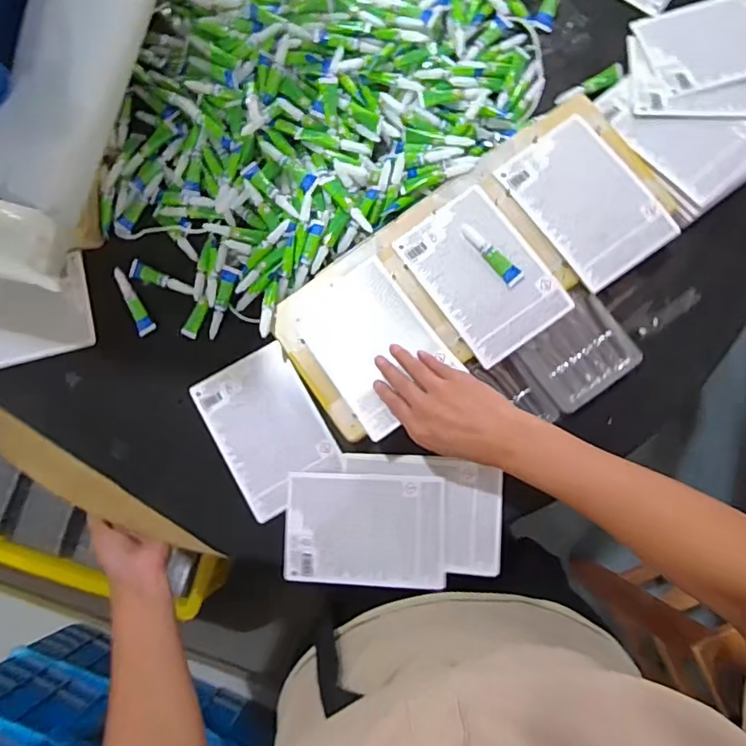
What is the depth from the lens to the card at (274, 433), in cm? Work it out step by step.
Edge pixels: (207, 378), (282, 513)
True span parallel to the image plane ≈ 17.0 cm
Apparent span = √((282 − 207)² + (513 − 378)²) = 154 px
Focal length ≈ 530 px
Distance = focal length × true span / apparent span = 530 × 17.0 / 154 = 58.5 cm
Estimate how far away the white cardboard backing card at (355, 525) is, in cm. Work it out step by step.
Edge pixels: (285, 531), (444, 531)
True span parallel to the image plane ≈ 16.9 cm
Apparent span = 444 − 285 = 159 px
Distance = focal length × true span / apparent span = 530 × 16.9 / 159 = 56.3 cm
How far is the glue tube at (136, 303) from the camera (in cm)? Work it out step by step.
Edge pixels: (117, 266), (147, 335)
True span parallel to the image plane ≈ 8.6 cm
Apparent span = √((147 − 117)² + (335 − 266)²) = 75 px
Distance = focal length × true span / apparent span = 530 × 8.6 / 75 = 60.8 cm
